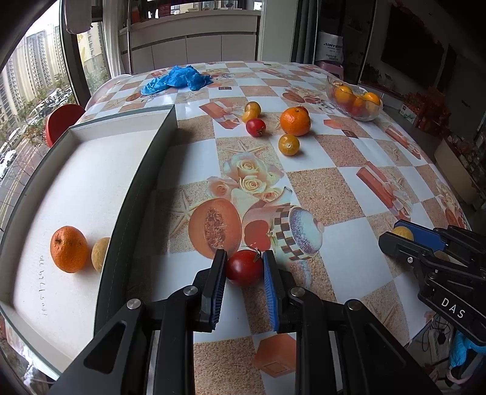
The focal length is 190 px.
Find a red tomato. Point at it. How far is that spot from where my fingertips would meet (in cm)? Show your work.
Where the fingertips would meet: pixel (244, 256), depth ≈ 13.1 cm
Red tomato: pixel (244, 269), depth ≈ 10.8 cm
Forward = object depth - fingertip depth = 10.8 - 13.1 = -2.3 cm
Right of the fingertips ≈ 0.0 cm
Down from the fingertips ≈ 0.2 cm
Straight-line distance = sqrt(forward^2 + right^2 + down^2) = sqrt((-2.3)^2 + 0.0^2 + 0.2^2) = 2.3 cm
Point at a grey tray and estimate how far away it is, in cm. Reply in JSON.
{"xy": [143, 170], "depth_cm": 13.8}
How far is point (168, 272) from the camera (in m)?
0.12
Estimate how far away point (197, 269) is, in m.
0.12
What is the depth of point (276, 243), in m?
0.14
